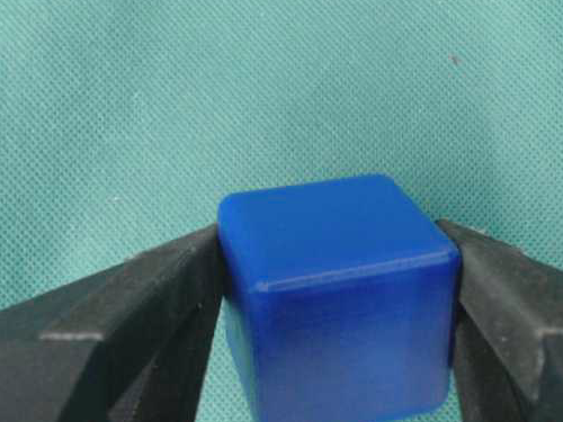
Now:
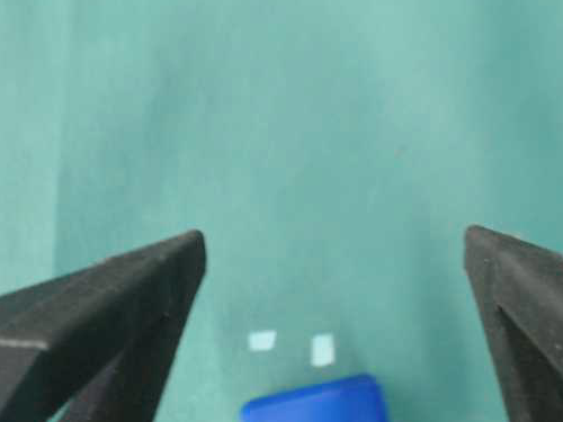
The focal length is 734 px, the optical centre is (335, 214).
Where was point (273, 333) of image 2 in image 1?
hidden
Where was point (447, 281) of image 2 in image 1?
hidden
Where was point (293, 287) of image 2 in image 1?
hidden
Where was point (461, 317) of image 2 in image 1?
hidden
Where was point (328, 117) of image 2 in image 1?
[374, 53]
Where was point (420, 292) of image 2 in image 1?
hidden
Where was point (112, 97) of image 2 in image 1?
[97, 15]
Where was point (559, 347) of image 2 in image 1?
on the gripper
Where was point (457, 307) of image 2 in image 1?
hidden
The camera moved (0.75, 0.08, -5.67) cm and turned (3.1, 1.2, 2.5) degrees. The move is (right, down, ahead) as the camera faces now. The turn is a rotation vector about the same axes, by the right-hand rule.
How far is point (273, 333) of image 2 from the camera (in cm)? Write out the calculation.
Same point in image 1: hidden, so can't triangulate
Depth by eye ≈ 24.9 cm
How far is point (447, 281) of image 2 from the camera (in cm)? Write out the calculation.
Same point in image 1: hidden, so can't triangulate
Depth by eye ≈ 25.2 cm
